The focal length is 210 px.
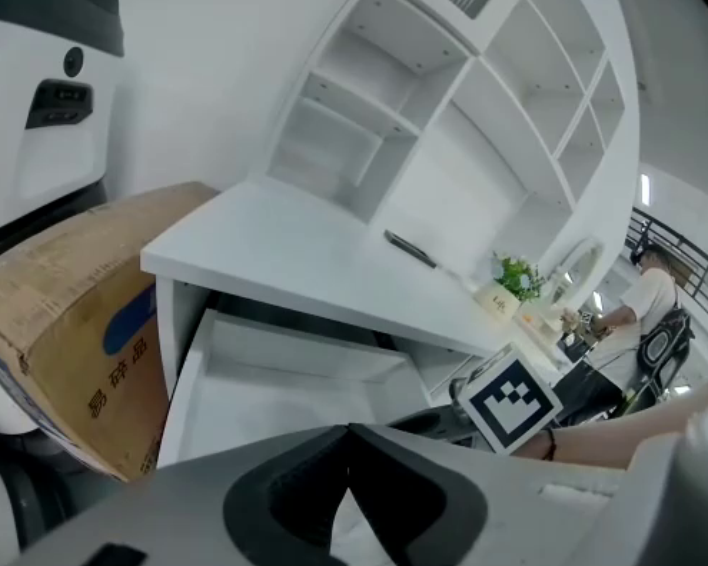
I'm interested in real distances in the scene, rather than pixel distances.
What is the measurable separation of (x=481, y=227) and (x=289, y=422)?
1013mm

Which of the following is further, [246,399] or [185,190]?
[185,190]

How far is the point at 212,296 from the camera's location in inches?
13.05

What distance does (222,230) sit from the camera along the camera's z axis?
179 mm

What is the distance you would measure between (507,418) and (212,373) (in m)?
0.334

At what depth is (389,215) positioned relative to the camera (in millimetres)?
764

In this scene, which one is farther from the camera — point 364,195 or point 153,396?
point 364,195

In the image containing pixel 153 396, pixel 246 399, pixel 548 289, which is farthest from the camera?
pixel 548 289

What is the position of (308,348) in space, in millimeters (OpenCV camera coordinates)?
(-66, 92, 293)

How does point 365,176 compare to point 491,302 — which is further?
point 365,176

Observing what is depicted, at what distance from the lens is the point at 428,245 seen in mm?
871

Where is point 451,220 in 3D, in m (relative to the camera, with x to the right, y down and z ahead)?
(0.390, -0.258, 0.832)

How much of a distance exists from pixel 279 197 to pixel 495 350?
1.485 feet

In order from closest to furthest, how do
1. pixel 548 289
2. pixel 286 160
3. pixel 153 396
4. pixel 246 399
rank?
1. pixel 246 399
2. pixel 153 396
3. pixel 286 160
4. pixel 548 289

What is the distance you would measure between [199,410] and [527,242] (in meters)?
1.154

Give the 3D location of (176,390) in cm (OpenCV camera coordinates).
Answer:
(-16.0, 9.2, 14.4)

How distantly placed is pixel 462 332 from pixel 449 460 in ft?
0.811

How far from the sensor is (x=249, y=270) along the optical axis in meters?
0.148

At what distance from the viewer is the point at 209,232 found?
0.165m

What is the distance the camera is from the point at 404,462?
58mm

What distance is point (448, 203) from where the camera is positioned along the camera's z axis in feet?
2.592

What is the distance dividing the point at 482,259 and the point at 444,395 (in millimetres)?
858

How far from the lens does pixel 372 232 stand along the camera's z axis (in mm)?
548
